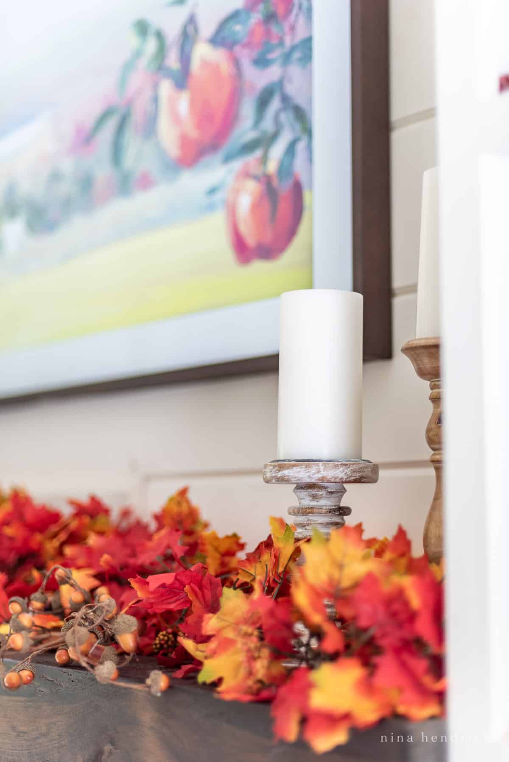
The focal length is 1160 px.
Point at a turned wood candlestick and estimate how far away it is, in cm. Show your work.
Pixel: (433, 434)
Endpoints: (426, 338), (438, 562)
Apparent size = √((438 - 426)² + (562 - 338)²) = 224 px
True size ≈ 19.8 cm
Distance from the camera = focal length · true size / apparent size = 1160 · 19.8 / 224 = 102.5 cm
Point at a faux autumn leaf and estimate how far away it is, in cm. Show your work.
Pixel: (239, 651)
Endpoints: (227, 588), (249, 700)
Apparent size = √((249 - 227)² + (700 - 588)²) = 114 px
True size ≈ 8.8 cm
Distance from the camera = focal length · true size / apparent size = 1160 · 8.8 / 114 = 89.5 cm
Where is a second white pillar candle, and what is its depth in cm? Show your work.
Pixel: (320, 376)
Endpoints: (319, 460), (322, 289)
Apparent size = √((322 - 319)² + (460 - 289)²) = 171 px
True size ≈ 15.0 cm
Distance from the camera = focal length · true size / apparent size = 1160 · 15.0 / 171 = 101.8 cm
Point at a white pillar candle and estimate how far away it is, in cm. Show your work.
Pixel: (429, 261)
Endpoints: (427, 336), (433, 167)
Apparent size = √((433 - 427)² + (336 - 167)²) = 169 px
True size ≈ 15.4 cm
Distance from the camera = focal length · true size / apparent size = 1160 · 15.4 / 169 = 105.7 cm
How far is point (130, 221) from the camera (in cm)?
148.6
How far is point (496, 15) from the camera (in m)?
0.84
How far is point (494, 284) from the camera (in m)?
0.81
